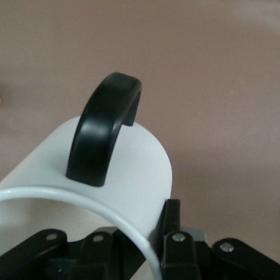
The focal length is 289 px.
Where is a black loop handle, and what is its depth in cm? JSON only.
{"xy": [102, 127], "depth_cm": 10.9}
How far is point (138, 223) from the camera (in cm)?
11.5
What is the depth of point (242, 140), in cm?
52.0
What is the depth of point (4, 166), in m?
0.427
